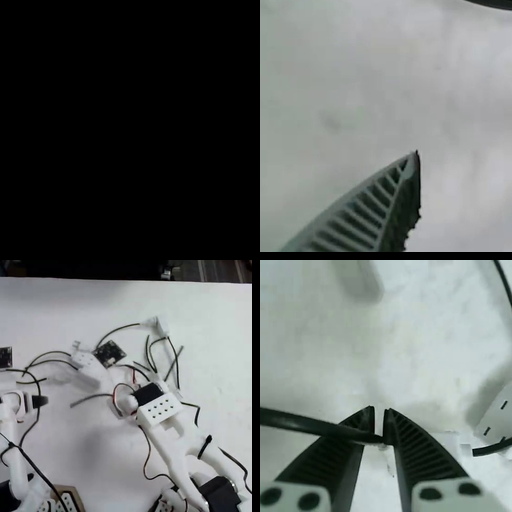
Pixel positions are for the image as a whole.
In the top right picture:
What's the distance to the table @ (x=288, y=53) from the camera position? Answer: 14.6 centimeters
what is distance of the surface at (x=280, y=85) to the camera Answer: 14.8 centimeters
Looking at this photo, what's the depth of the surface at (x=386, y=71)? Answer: 14.0 centimeters
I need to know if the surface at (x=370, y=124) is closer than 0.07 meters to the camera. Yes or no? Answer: no
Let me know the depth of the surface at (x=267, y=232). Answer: 15.6 centimeters
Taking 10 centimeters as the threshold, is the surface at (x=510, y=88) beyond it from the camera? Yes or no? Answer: yes
